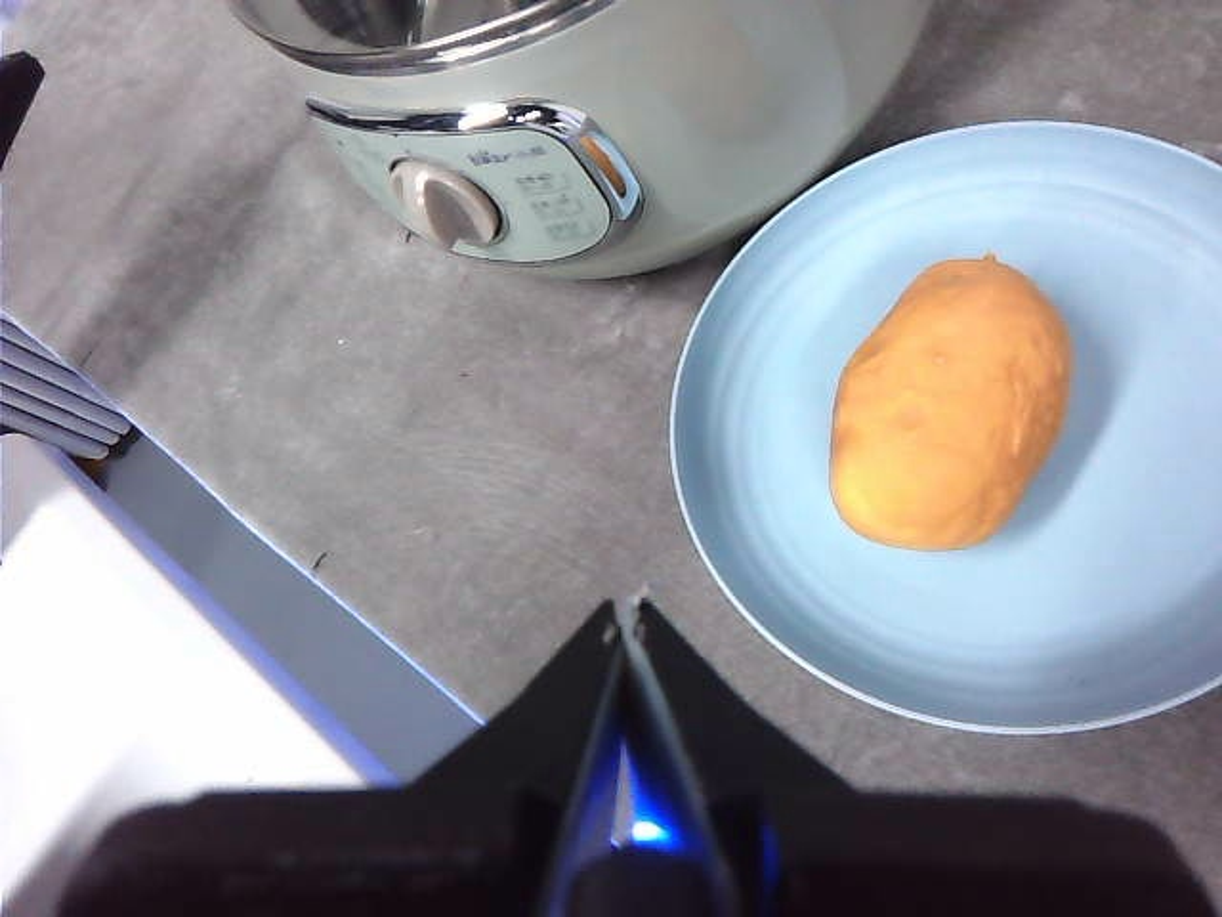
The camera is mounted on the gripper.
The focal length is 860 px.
<question>Can you estimate how long the golden-brown potato is, in mm? Return JSON.</question>
<answer>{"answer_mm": 88}</answer>
<question>What does the golden-brown potato measure across, in mm? Return JSON.</question>
<answer>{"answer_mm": 60}</answer>
<question>Which is more close to camera, the sage-green steamer or the golden-brown potato? Return JSON.</question>
<answer>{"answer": "golden-brown potato"}</answer>
<question>At what distance from the camera does the light blue plate appear, in mm? Return JSON.</question>
<answer>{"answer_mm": 248}</answer>
